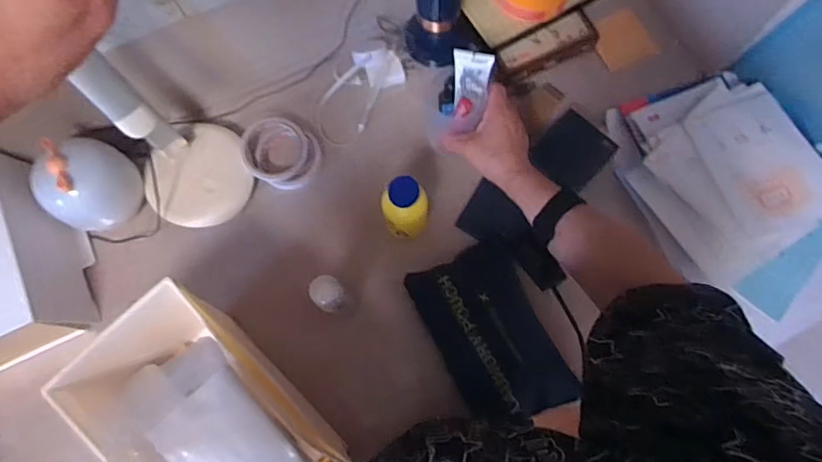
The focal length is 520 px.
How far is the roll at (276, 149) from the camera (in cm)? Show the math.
Opposite edges: (241, 153), (321, 153)
True span ≈ 11.2 cm
Span in the image = 321 − 241 = 80 px
Distance = focal length × true span ÷ span in the image = 520 × 11.2 ÷ 80 = 72.8 cm
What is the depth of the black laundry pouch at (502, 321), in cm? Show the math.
Opposite edges: (456, 256), (538, 413)
True span ≈ 21.5 cm
Span in the image = √((538 − 456)² + (413 − 256)²) = 177 px
Distance = focal length × true span ÷ span in the image = 520 × 21.5 ÷ 177 = 63.2 cm
